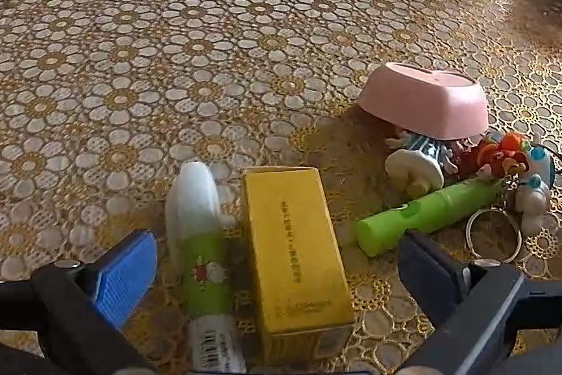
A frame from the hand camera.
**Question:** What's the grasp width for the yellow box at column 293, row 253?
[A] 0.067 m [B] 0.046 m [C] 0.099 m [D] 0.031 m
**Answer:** [D]

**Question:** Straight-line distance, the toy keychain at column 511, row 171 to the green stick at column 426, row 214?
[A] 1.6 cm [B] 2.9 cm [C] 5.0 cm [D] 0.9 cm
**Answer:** [C]

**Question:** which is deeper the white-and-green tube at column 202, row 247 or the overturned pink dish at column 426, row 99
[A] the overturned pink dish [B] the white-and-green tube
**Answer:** [A]

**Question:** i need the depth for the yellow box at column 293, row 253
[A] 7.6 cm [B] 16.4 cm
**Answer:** [B]

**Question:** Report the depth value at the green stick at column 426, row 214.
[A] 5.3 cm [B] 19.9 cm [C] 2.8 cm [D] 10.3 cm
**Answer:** [B]

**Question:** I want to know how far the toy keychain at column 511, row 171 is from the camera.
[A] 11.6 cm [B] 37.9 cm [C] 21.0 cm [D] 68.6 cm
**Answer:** [C]

